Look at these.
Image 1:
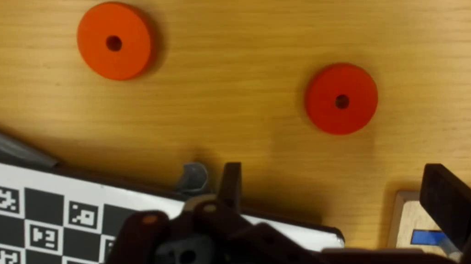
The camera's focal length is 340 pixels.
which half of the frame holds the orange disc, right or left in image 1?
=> Left
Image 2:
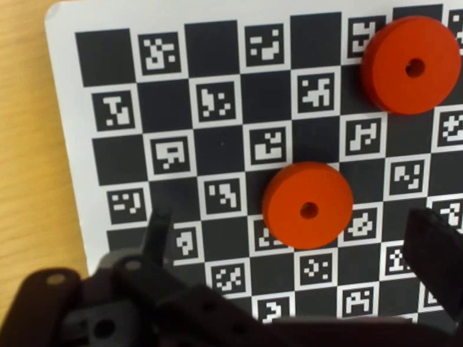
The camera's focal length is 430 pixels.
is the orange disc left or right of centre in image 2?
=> Right
